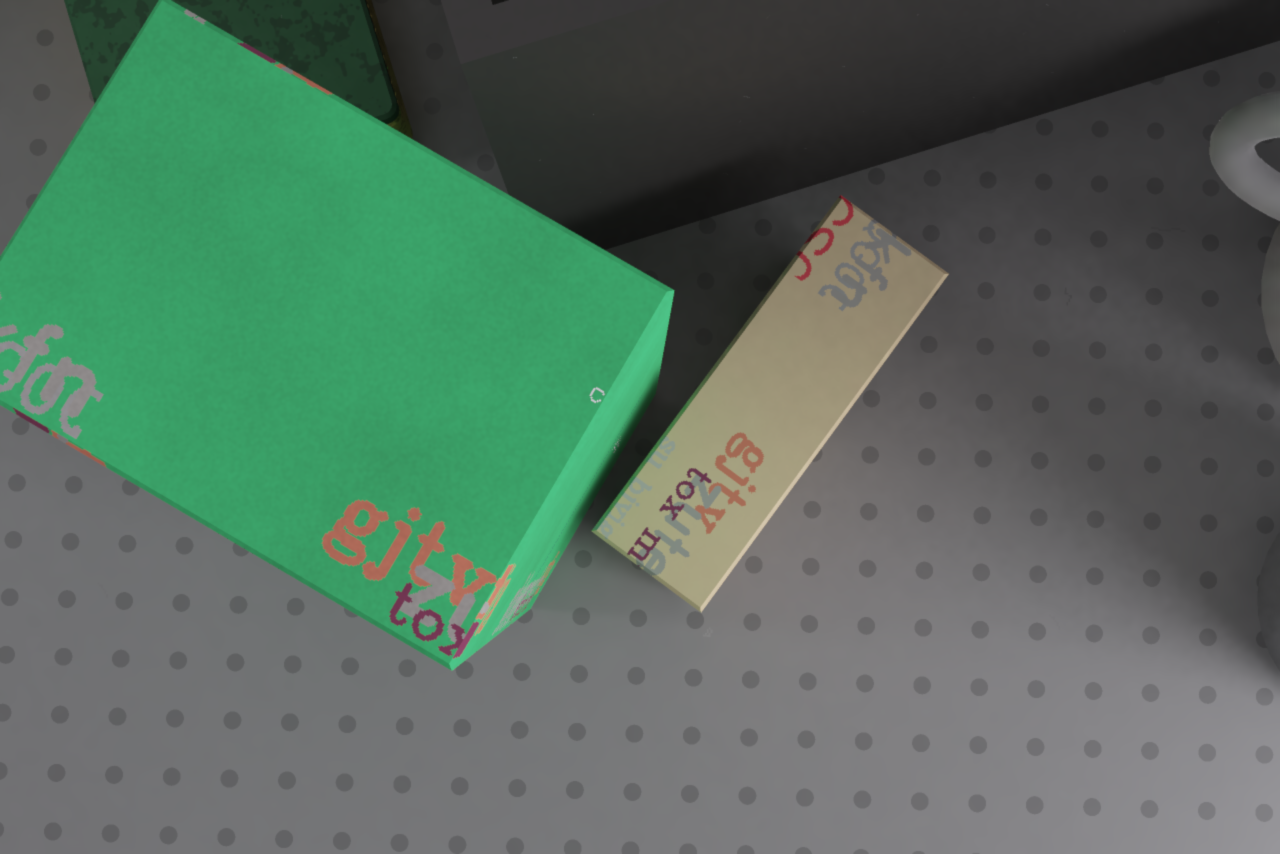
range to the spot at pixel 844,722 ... 37 cm
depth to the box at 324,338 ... 21 cm
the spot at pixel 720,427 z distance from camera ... 31 cm
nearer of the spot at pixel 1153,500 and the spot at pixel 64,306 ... the spot at pixel 64,306
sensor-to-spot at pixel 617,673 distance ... 37 cm
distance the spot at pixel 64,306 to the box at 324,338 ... 4 cm
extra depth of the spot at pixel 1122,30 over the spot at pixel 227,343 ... 11 cm
